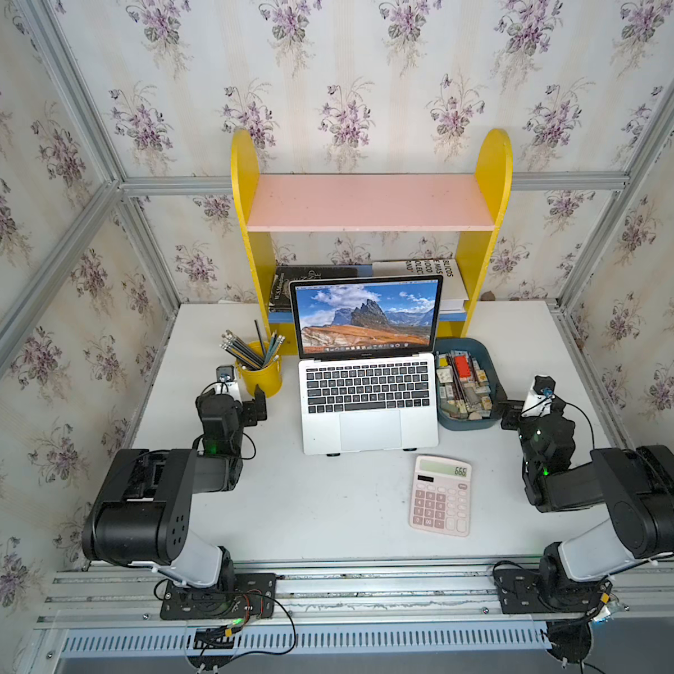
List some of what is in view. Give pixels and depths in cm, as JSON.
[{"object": "silver laptop", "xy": [368, 346], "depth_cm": 90.6}, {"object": "pink calculator", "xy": [444, 479], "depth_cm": 86.5}, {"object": "blue tray of small items", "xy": [460, 363], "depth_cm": 105.2}, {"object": "white book black lettering", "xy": [454, 297], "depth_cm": 99.5}, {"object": "black book gold emblem", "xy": [284, 273], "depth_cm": 106.8}, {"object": "yellow pencil cup", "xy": [269, 377], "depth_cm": 96.2}]
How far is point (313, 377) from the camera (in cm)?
91.3
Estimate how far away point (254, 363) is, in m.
0.983
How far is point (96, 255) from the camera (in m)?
0.914
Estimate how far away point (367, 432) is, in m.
0.923
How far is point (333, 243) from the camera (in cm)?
112.9
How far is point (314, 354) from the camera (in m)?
0.900
